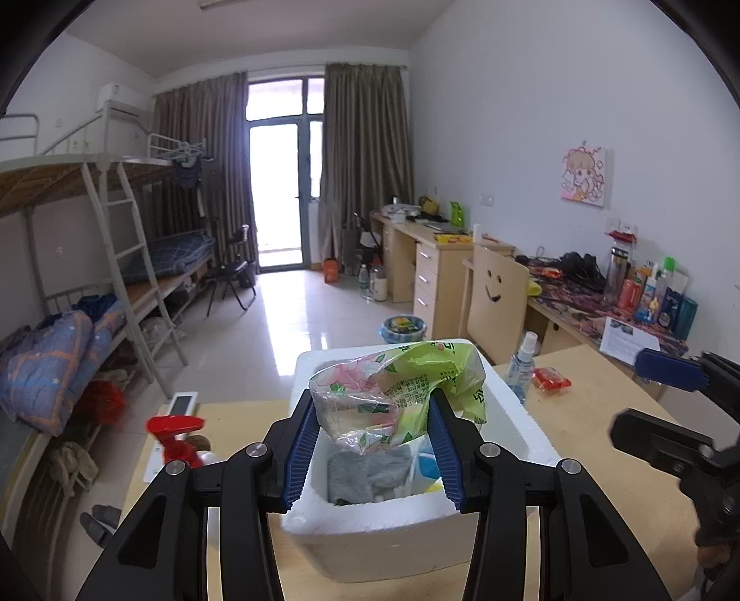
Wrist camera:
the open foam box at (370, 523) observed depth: 0.118 m
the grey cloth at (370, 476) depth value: 0.252 m
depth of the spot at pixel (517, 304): 0.867 m
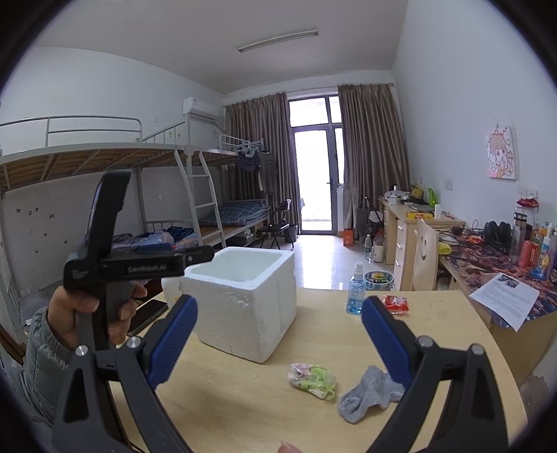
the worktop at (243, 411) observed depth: 0.237 m
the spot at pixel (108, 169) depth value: 1.738 m
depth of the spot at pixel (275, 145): 3.632 m
